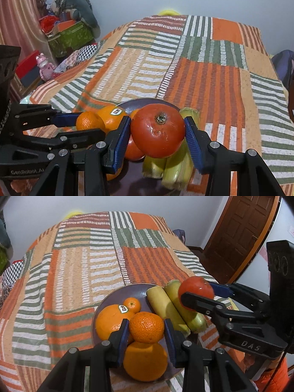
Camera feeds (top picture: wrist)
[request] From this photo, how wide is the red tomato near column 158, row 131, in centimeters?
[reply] Close to 4.5 centimeters.
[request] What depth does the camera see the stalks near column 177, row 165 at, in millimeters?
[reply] Roughly 128 millimeters from the viewpoint.
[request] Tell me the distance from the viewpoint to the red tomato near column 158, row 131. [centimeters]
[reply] 9.5 centimeters from the camera.
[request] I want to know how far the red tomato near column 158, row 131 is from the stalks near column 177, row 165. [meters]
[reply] Best guess: 0.069 meters.
